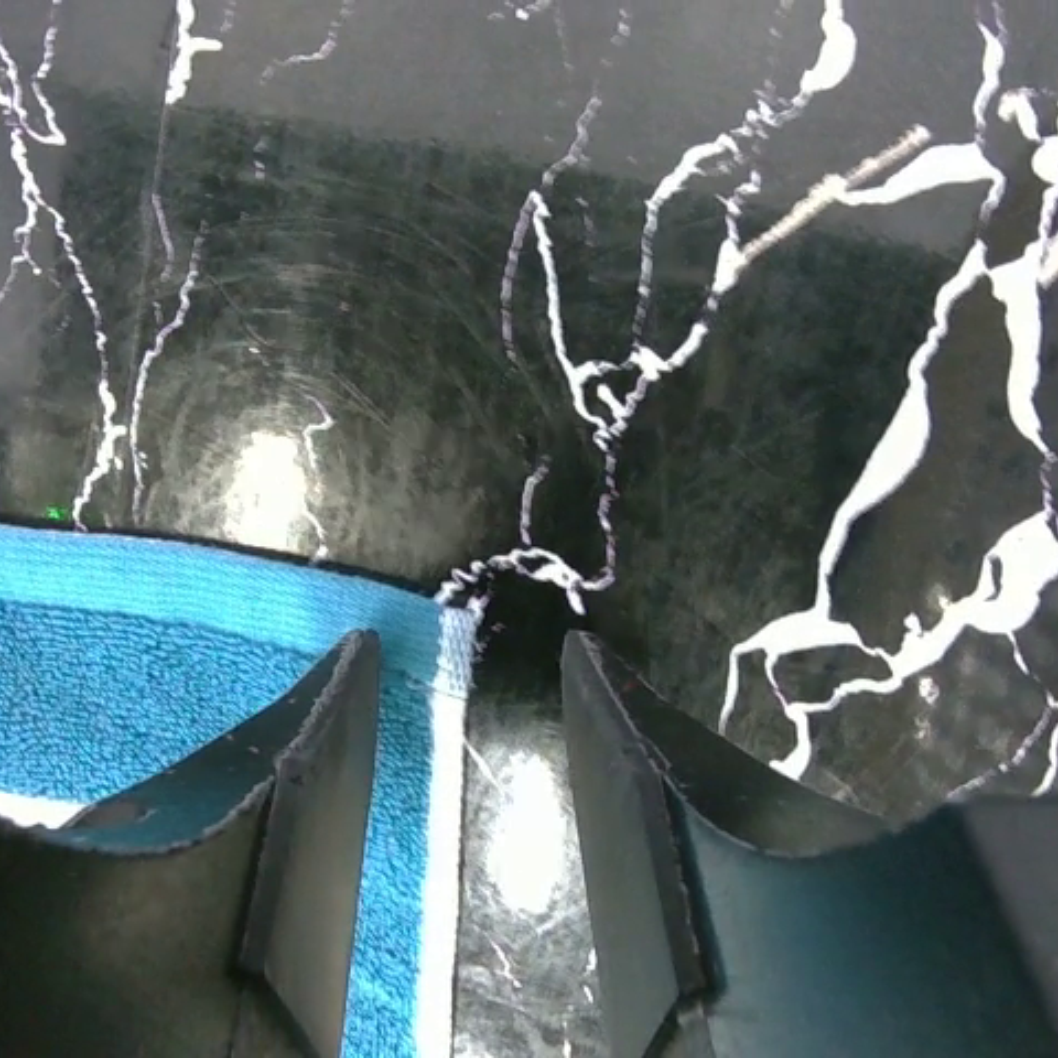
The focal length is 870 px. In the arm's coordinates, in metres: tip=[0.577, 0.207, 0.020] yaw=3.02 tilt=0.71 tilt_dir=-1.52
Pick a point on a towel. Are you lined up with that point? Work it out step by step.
Towel: at (20, 671)
Where the gripper would land if lowered vertically: (472, 642)
Gap right in the picture ≈ -0.087 m
Gap up in the picture ≈ -0.007 m
Picture right, in the arm's axes = (cos(yaw), sin(yaw)) = (cos(3.02), sin(3.02)) = (-0.993, 0.121)
Picture up, in the arm's axes = (-sin(yaw), cos(yaw)) = (-0.121, -0.993)
Move = gap right × picture right + gap up × picture up = -0.087 × (-0.993, 0.121) + (-0.007) × (-0.121, -0.993) = (0.087, -0.004) m
New position = tip + move = (0.577, 0.207) + (0.087, -0.004) = (0.664, 0.203) m
Length of the move = √(0.087² + (-0.004)²) = 0.087 m
Lined up (within 0.02 m)? 0.087 ≥ 0.02, so no
